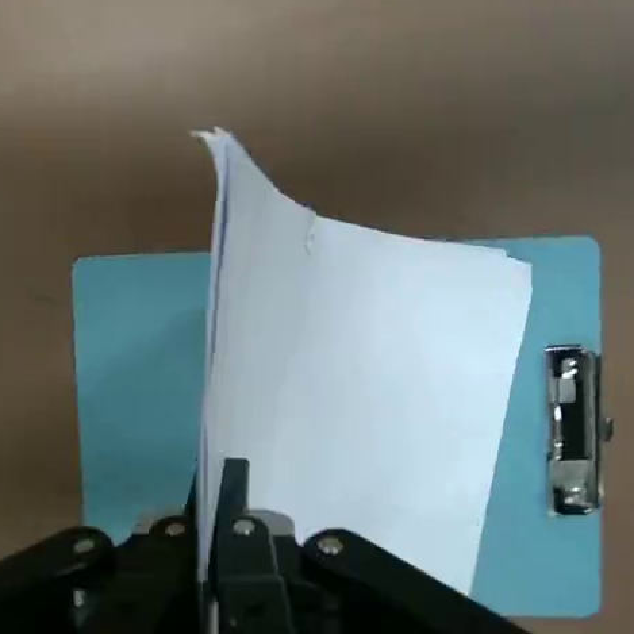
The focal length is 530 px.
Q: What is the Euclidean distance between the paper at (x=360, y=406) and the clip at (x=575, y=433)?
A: Approximately 12.7cm
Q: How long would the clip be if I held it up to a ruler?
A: Approximately 9.6cm
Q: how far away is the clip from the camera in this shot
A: Approximately 29.4cm
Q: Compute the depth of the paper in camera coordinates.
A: Approximately 28.2cm
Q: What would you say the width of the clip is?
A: Approximately 3.2cm
